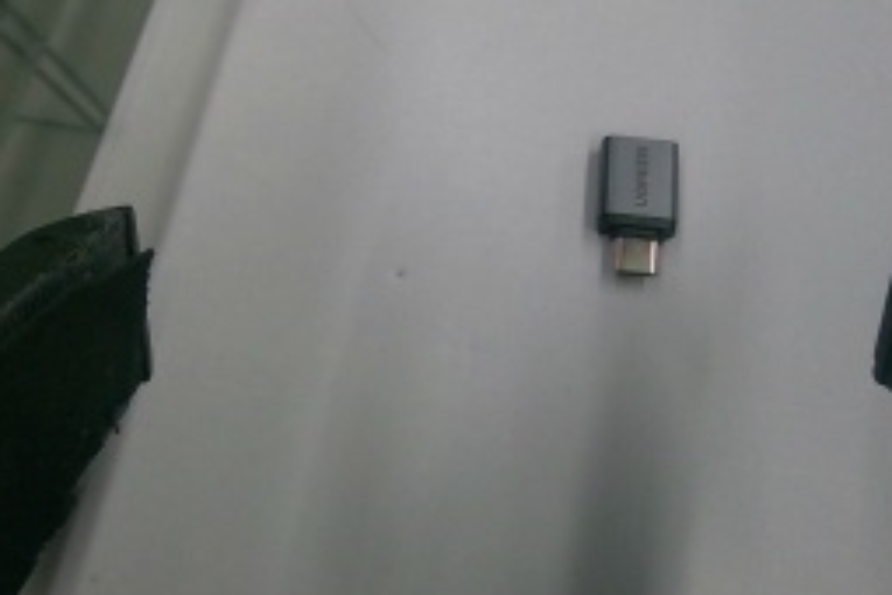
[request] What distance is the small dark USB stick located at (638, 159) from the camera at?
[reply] Estimated at 146 mm.
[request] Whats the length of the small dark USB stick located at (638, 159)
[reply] It's 26 mm long.
